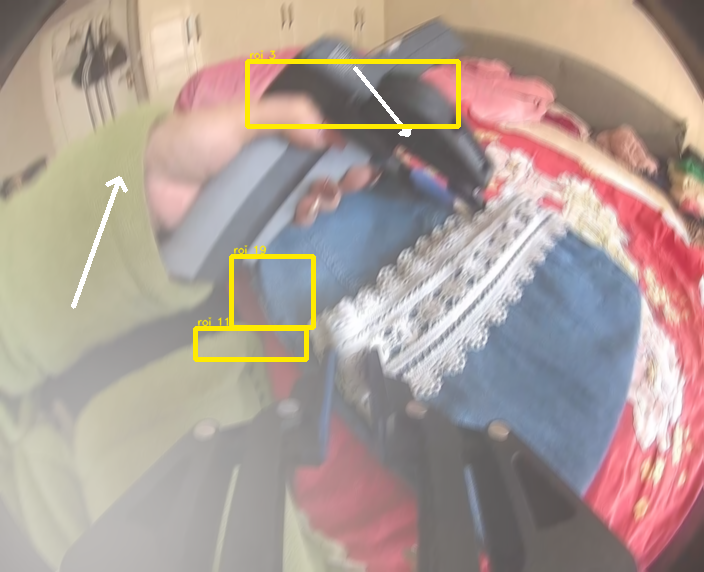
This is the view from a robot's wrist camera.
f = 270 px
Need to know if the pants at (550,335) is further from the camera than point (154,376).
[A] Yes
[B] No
A
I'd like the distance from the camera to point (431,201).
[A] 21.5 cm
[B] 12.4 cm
A
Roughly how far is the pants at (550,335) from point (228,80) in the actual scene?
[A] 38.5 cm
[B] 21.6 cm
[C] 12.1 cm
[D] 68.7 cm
D
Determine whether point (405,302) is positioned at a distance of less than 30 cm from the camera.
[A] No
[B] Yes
B
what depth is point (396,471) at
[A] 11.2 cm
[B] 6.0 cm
A
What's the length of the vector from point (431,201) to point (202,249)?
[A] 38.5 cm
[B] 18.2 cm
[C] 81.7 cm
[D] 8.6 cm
B
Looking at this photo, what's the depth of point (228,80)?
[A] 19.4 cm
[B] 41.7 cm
B
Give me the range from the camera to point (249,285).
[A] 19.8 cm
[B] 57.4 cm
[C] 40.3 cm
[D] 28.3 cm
A
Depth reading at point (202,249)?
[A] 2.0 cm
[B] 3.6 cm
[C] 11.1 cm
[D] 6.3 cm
C
